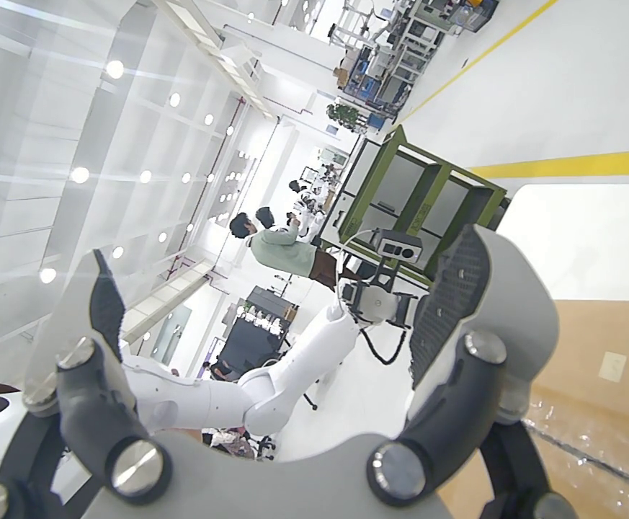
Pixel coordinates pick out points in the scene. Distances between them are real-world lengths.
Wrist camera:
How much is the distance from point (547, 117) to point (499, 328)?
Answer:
2.27 m
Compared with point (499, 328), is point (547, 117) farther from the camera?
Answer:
Yes
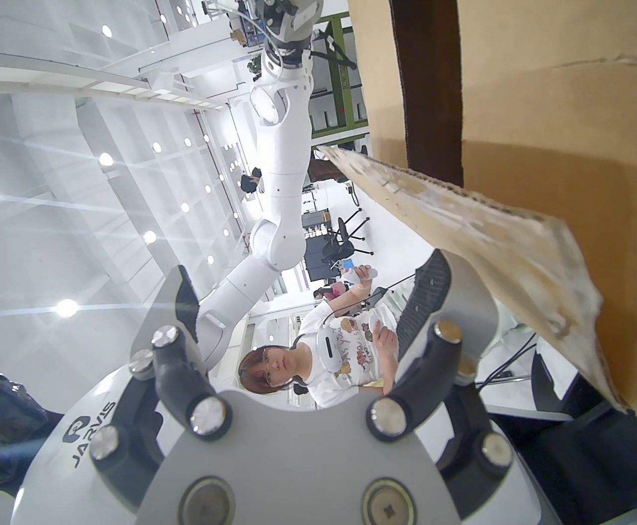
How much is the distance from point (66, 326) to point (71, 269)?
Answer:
0.87 m
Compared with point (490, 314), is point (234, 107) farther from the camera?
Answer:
Yes
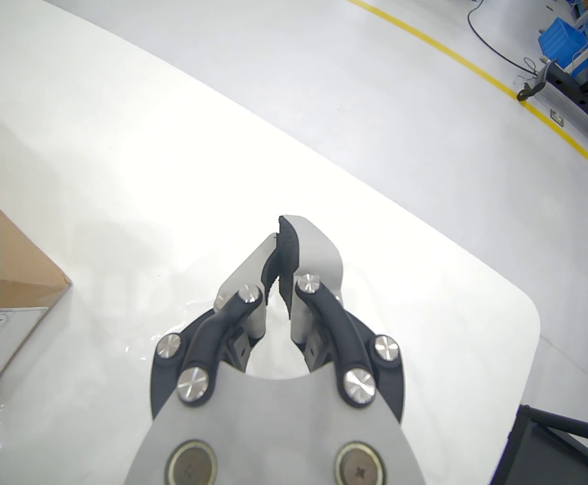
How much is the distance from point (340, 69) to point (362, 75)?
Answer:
0.12 m
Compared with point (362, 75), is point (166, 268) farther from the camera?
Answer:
No
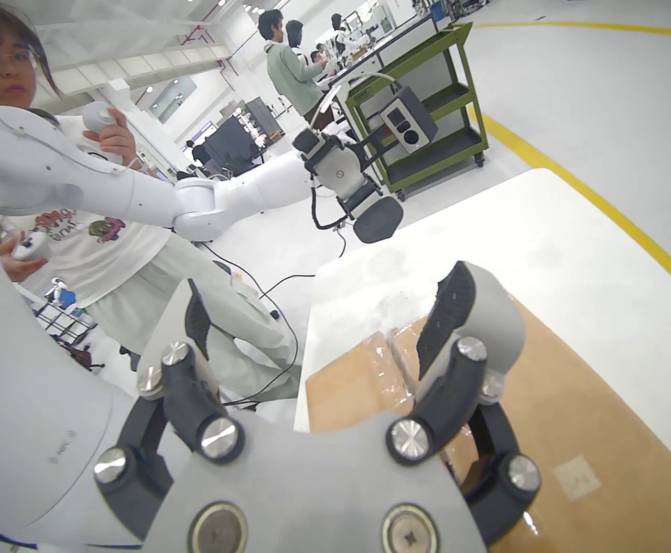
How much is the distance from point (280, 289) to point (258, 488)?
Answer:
1.94 m
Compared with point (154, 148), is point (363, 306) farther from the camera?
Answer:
No
